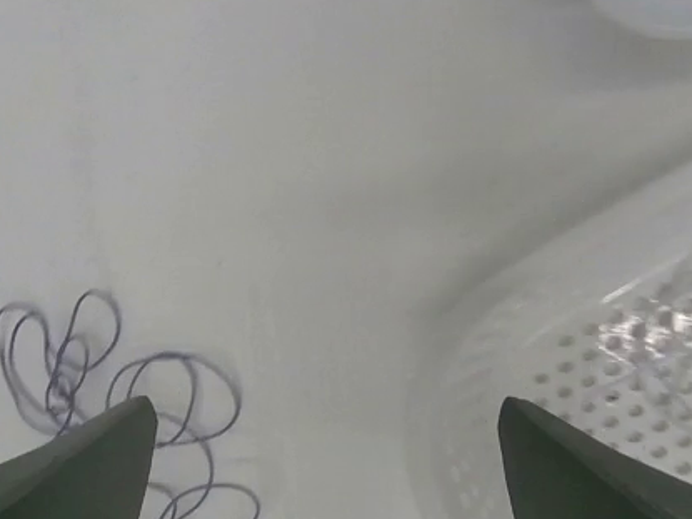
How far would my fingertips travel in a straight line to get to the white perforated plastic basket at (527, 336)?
18.9 cm.
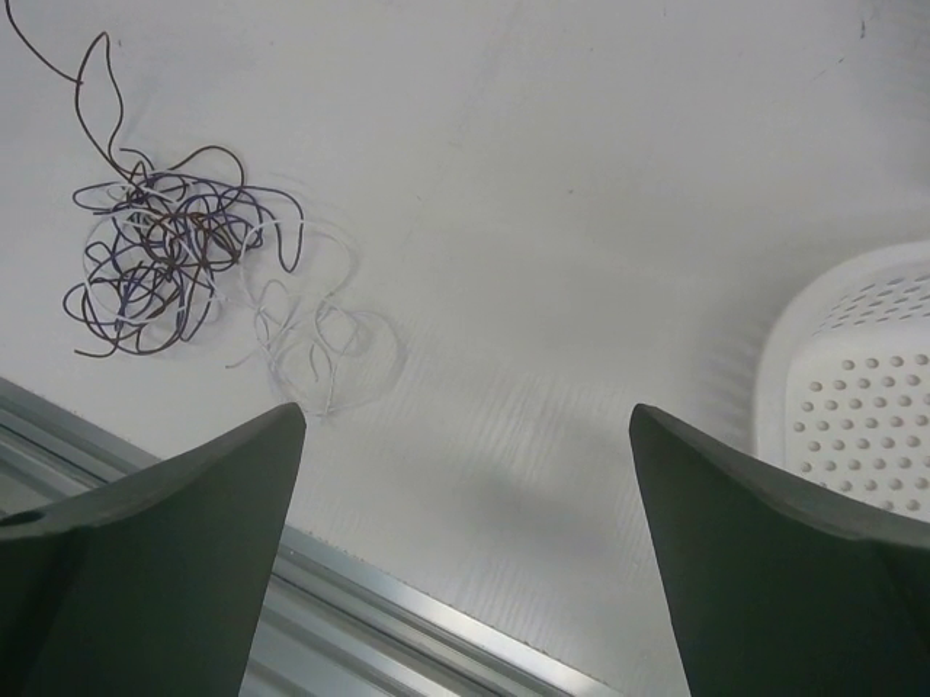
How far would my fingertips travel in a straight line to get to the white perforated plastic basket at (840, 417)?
25.1 cm.
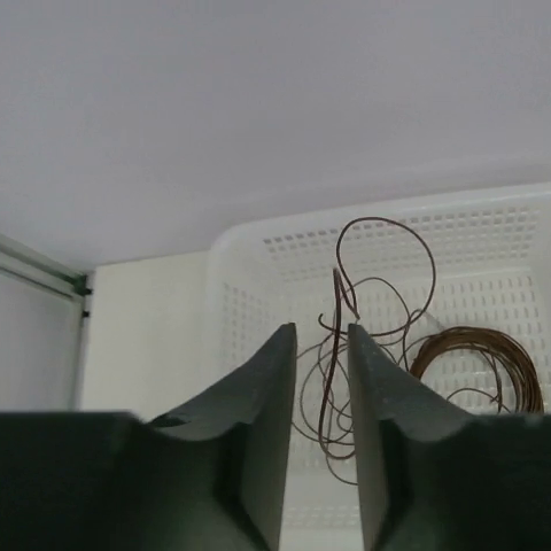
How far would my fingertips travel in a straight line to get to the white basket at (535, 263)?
35.5 cm.
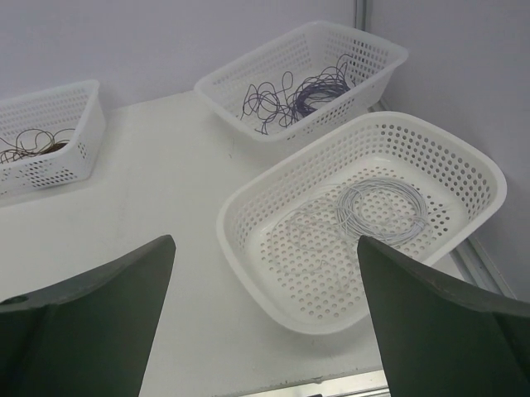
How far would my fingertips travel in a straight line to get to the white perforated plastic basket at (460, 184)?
42.0 cm.
